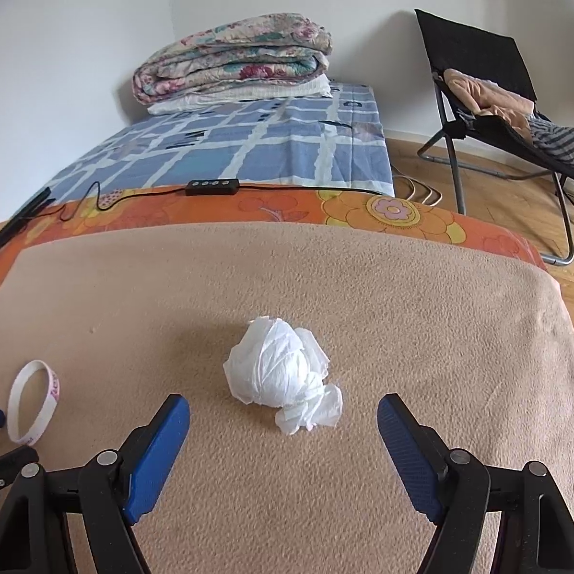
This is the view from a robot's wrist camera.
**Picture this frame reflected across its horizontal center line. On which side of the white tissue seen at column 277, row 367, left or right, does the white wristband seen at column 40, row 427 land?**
Left

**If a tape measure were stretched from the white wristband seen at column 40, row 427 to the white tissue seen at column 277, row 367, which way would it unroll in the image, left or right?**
Right

